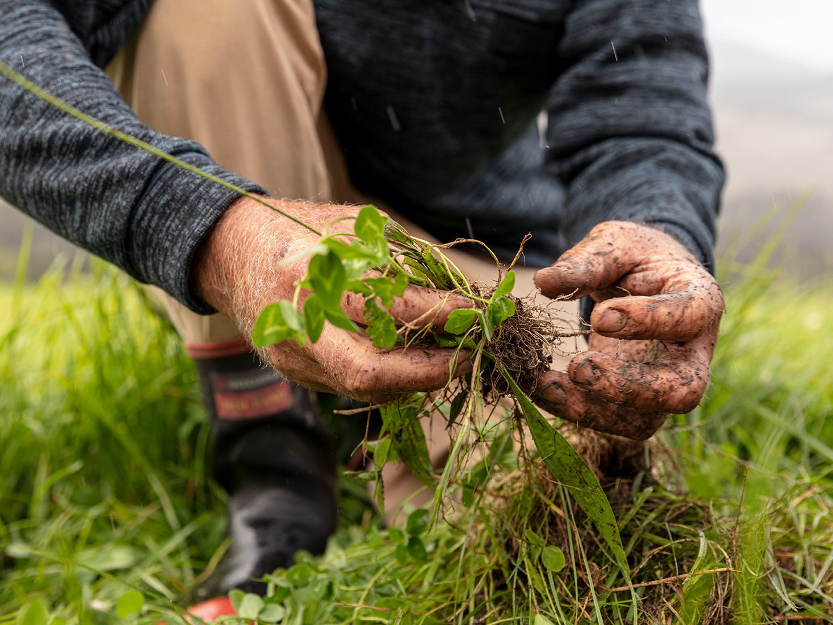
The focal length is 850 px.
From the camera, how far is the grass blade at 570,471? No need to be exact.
~0.55 meters.
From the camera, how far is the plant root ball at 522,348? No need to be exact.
~0.55 meters.
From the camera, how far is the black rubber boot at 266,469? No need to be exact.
~0.93 meters.
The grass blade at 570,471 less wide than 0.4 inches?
No.
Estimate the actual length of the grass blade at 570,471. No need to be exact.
~0.16 meters.
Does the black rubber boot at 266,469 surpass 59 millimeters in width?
Yes.
